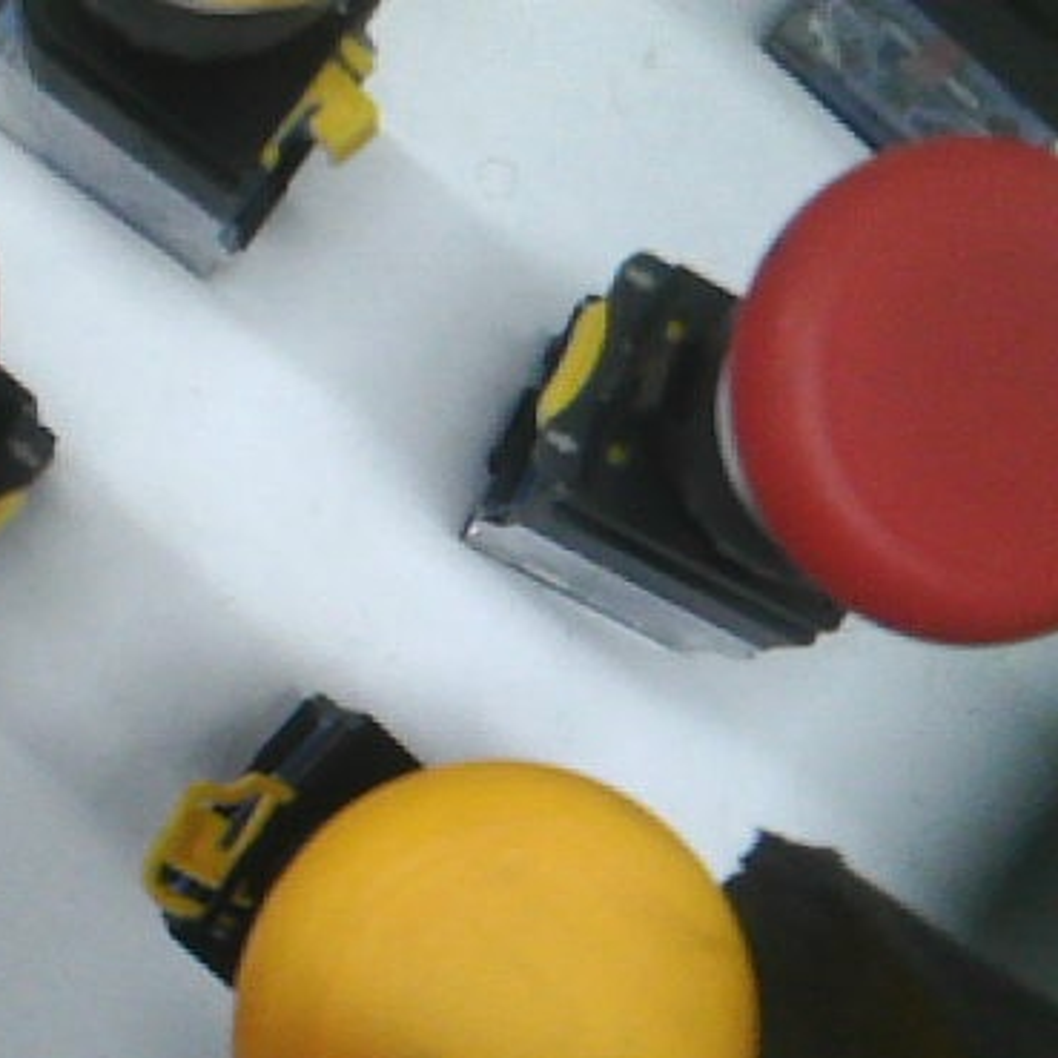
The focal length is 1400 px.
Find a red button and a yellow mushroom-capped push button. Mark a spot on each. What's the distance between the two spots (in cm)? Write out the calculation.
Red button: at (973, 371), depth ≈ 10.4 cm
Yellow mushroom-capped push button: at (503, 1010), depth ≈ 9.8 cm
Difference in the image plane ≈ 5.8 cm
Depth difference = 10.4 − 9.8 = 0.6 cm
Straight-line distance = √(difference in the image plane² + depth difference²) = √(5.8² + 0.6²) = 5.8 cm
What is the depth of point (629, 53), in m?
0.18
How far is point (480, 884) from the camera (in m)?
0.10
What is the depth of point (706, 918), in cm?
10.1
